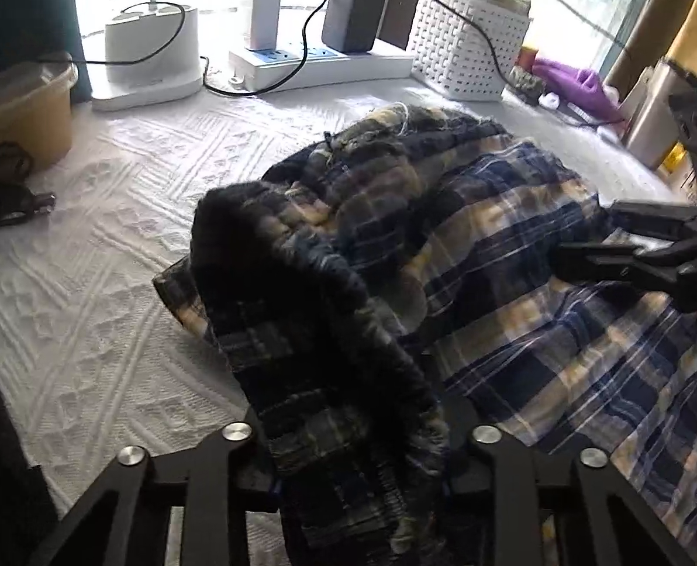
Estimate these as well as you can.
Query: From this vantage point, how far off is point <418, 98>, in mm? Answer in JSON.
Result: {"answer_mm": 292}
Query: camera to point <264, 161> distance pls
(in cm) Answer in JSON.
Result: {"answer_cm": 19.2}
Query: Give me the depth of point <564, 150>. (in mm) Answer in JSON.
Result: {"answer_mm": 307}
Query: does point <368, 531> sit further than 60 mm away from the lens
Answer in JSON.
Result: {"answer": true}
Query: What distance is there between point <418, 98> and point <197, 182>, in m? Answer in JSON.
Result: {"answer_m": 0.219}
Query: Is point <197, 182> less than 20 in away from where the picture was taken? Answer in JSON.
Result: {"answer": true}
